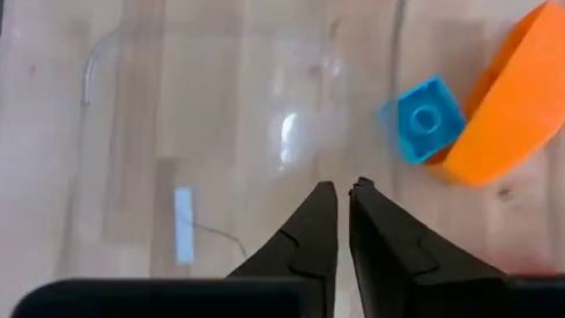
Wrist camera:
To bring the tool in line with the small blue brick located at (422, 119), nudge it right.
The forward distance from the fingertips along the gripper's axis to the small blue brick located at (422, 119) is eight centimetres.
